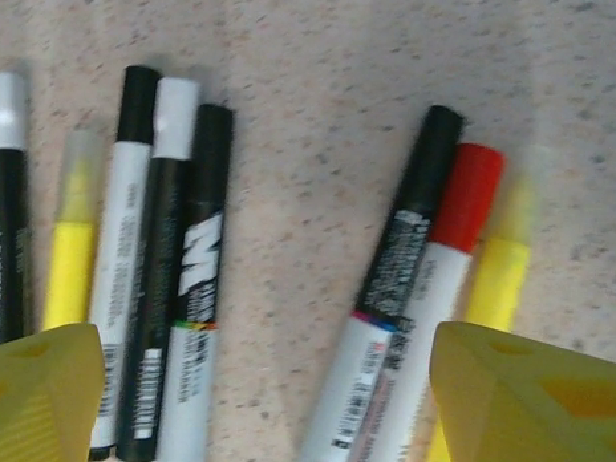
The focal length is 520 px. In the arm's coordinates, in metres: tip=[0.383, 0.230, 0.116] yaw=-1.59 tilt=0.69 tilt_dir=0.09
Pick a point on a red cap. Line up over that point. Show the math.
Red cap: pixel (471, 191)
Spot straight below the gripper: (290, 312)
Offset right in the image ≈ 0.065 m
Offset up in the image ≈ 0.041 m
Image right, in the arm's axes = (cos(yaw), sin(yaw)) = (cos(-1.59), sin(-1.59)) = (-0.019, -1.000)
Image up, in the arm's axes = (-sin(yaw), cos(yaw)) = (1.000, -0.019)
Move = offset right × image right + offset up × image up = 0.065 × (-0.019, -1.000) + 0.041 × (1.000, -0.019) = (0.040, -0.066) m
New position = tip + move = (0.383, 0.230) + (0.040, -0.066) = (0.423, 0.164) m
Length of the move = √(0.040² + (-0.066)²) = 0.077 m
Lined up before the move (within 0.02 m)? 0.077 ≥ 0.02, so no
